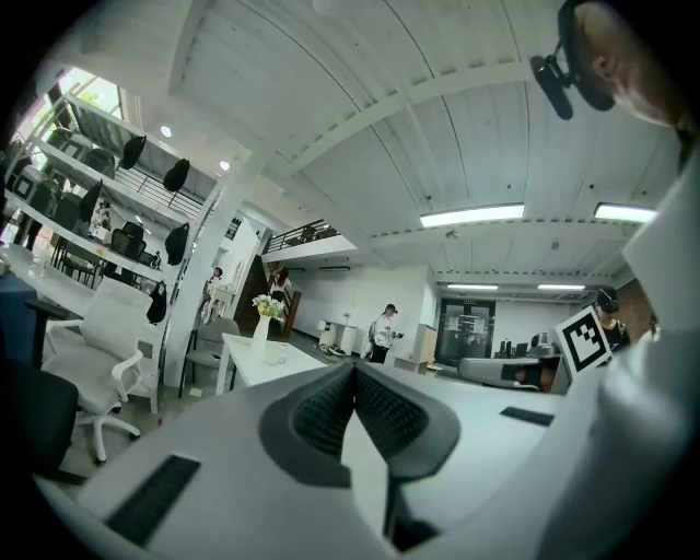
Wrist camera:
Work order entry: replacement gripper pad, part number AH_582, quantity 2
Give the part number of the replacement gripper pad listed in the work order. The part number of the replacement gripper pad is AH_582.
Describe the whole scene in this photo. A fisheye view shows a bright, white-walled indoor space with a ribbed ceiling, strip lights, and dark gripper fingers in the foreground. On the left are a white office chair and open shelving with dark caps hanging on it, and near the middle a white table holds a vase of flowers. Several people are in the background, and part of a person's head is visible at the upper right.
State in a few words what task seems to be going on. Unclear; possibly handling a hand-held gripper
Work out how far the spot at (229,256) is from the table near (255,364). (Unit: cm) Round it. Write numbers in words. five hundred forty-four centimetres
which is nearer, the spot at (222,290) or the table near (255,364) the table near (255,364)
